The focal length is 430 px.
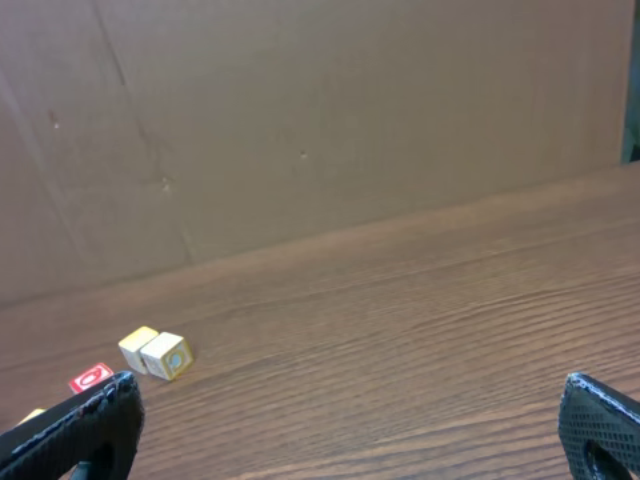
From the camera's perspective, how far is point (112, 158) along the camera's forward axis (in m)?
0.58

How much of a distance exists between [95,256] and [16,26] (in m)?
0.30

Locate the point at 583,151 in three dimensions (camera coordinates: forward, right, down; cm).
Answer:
(62.1, 39.6, -13.3)

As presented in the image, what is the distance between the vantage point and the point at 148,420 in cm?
37.3

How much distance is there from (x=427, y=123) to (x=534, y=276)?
267 mm

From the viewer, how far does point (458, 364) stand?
343 millimetres

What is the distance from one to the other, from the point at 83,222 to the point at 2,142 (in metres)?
0.13

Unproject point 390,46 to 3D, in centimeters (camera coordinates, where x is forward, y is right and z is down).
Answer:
(54.7, 9.1, -24.9)

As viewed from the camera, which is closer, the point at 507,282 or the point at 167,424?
the point at 167,424

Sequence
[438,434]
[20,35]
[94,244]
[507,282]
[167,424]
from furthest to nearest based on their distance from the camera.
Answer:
1. [94,244]
2. [20,35]
3. [507,282]
4. [167,424]
5. [438,434]

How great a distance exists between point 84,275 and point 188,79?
324 mm

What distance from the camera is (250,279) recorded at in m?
0.56

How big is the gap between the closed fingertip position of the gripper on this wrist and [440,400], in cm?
25.2

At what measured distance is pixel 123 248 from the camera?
25.00 inches

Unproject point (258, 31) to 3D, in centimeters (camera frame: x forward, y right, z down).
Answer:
(53.2, -7.5, -25.5)

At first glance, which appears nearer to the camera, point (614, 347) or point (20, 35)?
point (614, 347)

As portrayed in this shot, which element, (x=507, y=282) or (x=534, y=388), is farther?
(x=507, y=282)

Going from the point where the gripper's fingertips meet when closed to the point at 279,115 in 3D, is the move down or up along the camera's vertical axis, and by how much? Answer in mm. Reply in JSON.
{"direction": "up", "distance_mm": 199}

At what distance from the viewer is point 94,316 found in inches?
22.21

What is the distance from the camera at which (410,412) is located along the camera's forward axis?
1.028ft

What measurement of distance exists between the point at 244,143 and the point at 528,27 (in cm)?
40.5

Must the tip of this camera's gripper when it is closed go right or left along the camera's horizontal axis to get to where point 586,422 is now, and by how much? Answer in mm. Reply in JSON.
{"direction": "right", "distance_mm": 46}

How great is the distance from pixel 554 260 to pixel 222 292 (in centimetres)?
38.5

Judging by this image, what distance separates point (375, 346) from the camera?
390 millimetres

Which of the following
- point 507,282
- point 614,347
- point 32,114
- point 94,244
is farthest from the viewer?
point 94,244

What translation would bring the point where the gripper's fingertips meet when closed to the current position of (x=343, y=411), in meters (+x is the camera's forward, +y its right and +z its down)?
(0.235, 0.012, 0.097)

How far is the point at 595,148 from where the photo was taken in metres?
0.62
